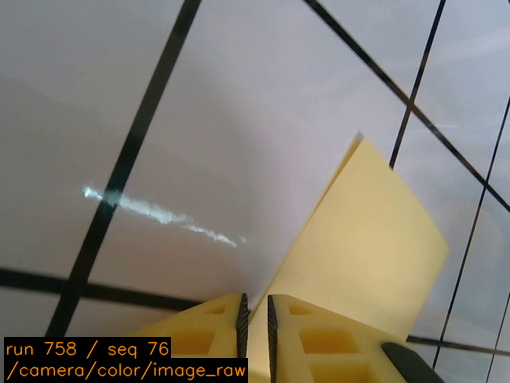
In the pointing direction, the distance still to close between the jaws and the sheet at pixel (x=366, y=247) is 3.9 centimetres.
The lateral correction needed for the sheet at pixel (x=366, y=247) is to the right.
